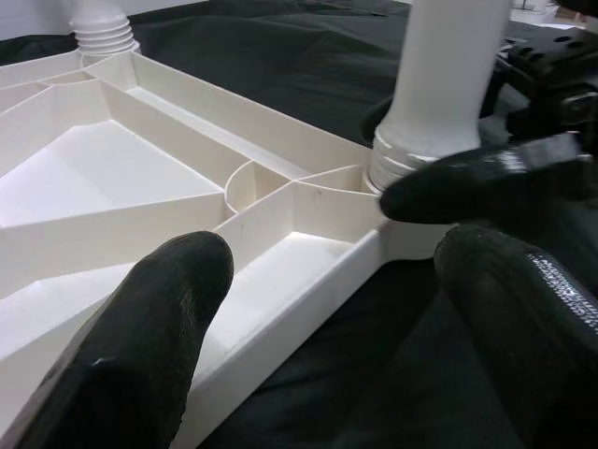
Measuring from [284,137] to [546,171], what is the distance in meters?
0.160

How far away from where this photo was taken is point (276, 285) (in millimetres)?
162

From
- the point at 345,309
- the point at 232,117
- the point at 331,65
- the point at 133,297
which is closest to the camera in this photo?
the point at 133,297

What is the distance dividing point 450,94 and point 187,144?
0.160 meters

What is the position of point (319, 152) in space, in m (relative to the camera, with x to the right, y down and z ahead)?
(0.009, -0.044, 0.232)

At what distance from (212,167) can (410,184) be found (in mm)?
128

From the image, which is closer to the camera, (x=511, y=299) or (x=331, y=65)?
(x=511, y=299)

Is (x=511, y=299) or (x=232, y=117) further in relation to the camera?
(x=232, y=117)

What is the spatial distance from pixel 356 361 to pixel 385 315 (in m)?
0.026

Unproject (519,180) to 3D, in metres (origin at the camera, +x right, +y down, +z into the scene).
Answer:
(0.072, -0.015, 0.126)

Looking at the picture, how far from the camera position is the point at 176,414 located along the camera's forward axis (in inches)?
2.67

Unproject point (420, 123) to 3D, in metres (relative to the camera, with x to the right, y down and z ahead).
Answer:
(0.050, -0.043, 0.163)

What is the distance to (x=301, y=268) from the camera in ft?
0.555

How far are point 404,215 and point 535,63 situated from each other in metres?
0.082

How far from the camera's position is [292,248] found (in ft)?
0.599

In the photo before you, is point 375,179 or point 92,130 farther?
point 92,130

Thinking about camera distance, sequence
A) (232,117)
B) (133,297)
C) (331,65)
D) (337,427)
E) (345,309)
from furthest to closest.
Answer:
(331,65), (232,117), (345,309), (337,427), (133,297)

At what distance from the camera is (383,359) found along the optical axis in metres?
0.147

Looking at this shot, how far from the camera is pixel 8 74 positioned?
0.288 m

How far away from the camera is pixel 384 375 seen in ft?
0.464

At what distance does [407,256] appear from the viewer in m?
0.172

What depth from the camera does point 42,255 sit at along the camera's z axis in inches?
6.61

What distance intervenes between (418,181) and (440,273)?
49 millimetres
